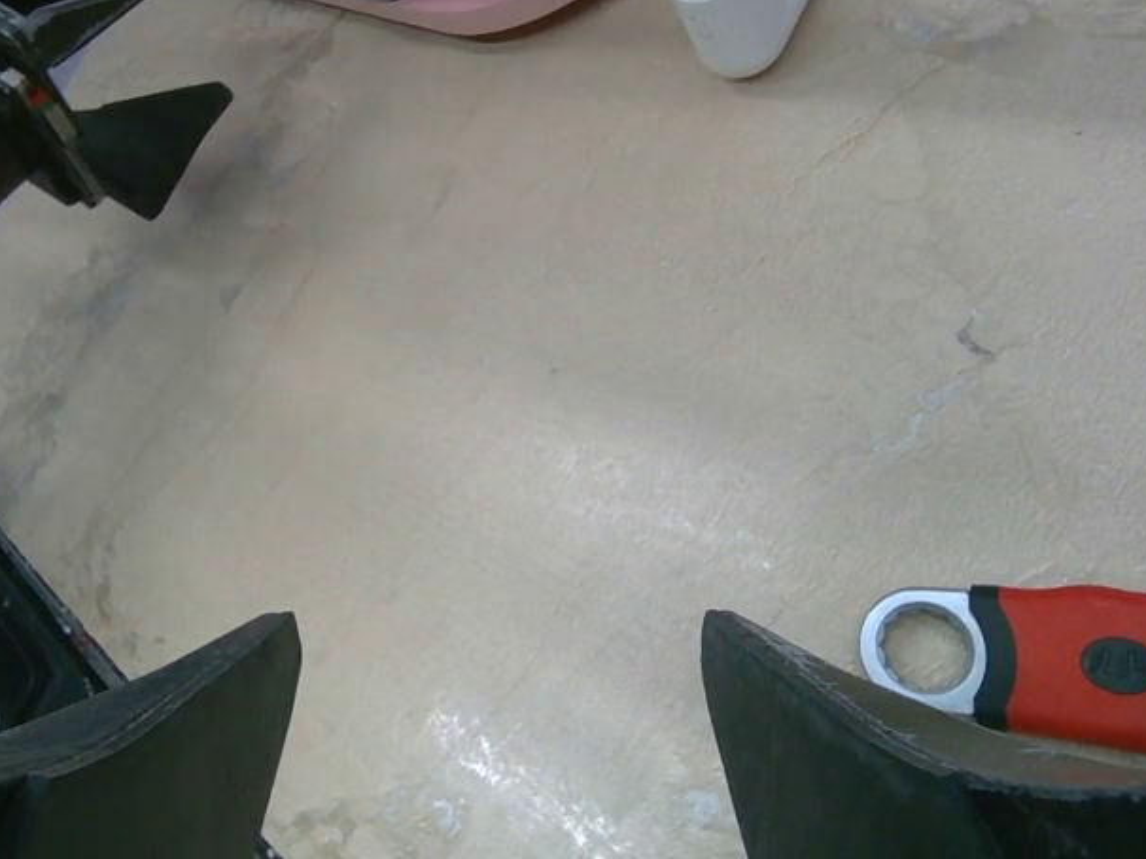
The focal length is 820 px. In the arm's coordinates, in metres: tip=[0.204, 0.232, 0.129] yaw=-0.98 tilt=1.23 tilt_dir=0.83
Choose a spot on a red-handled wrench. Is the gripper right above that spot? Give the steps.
Red-handled wrench: pixel (1095, 659)
Where the gripper would land: (716, 681)
Error right in the image ≈ 0.092 m
Error up in the image ≈ -0.003 m
Image right, in the arm's axes = (cos(yaw), sin(yaw)) = (cos(-0.98), sin(-0.98)) = (0.557, -0.830)
Image up, in the arm's axes = (-sin(yaw), cos(yaw)) = (0.830, 0.557)
Move = error right * image right + error up * image up = 0.092 * (0.557, -0.830) + (-0.003) * (0.830, 0.557) = (0.049, -0.078) m
Goal = tip + move = (0.204, 0.232) + (0.049, -0.078) = (0.253, 0.154) m
Distance to move = sqrt(0.049^2 + (-0.078)^2) = 0.092 m
Lined up (within 0.02 m)? 0.092 >= 0.02, so no
